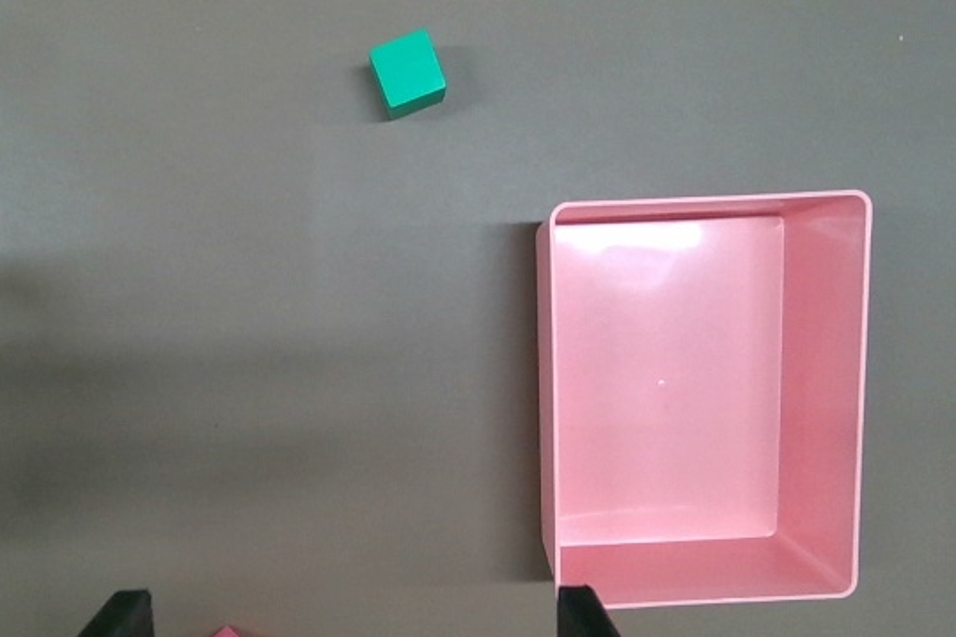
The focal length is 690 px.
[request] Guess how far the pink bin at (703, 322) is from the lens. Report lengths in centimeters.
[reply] 61.5 centimeters
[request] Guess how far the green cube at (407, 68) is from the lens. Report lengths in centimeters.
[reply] 54.4 centimeters
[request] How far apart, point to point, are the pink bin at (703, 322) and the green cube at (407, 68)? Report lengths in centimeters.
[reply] 34.0 centimeters
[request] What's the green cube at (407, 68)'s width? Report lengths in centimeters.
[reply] 5.0 centimeters
